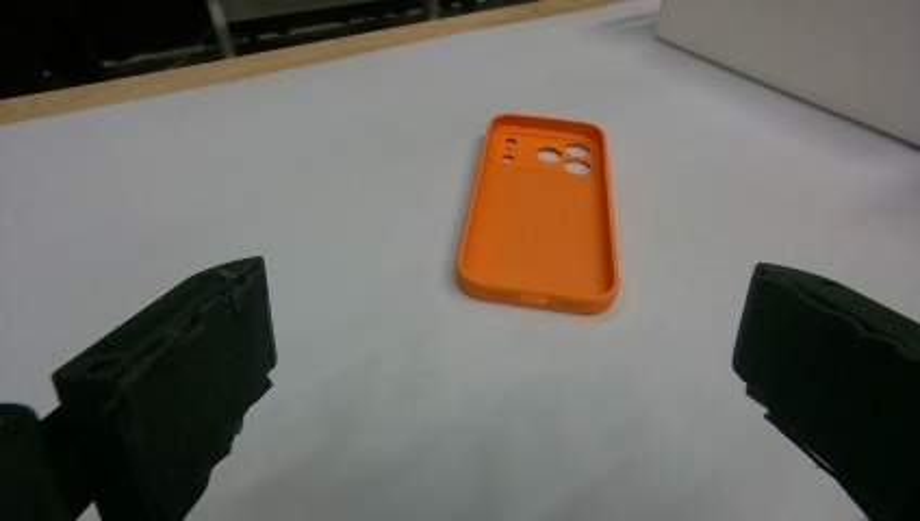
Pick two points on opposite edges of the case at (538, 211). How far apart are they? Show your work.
Physical size ≈ 7.8 cm
Endpoints: (469, 203), (613, 221)
Size in pixels = √((613 − 469)² + (221 − 203)²) = 145 px
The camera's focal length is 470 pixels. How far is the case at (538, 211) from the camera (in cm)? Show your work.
Distance = focal length × physical size ÷ size in pixels = 470 × 7.8 ÷ 145 = 25.3 cm
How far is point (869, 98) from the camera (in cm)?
33.6
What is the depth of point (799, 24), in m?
0.35
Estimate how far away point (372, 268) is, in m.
0.23
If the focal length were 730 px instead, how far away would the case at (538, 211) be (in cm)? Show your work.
Distance = focal length × physical size ÷ size in pixels = 730 × 7.8 ÷ 145 = 39.3 cm
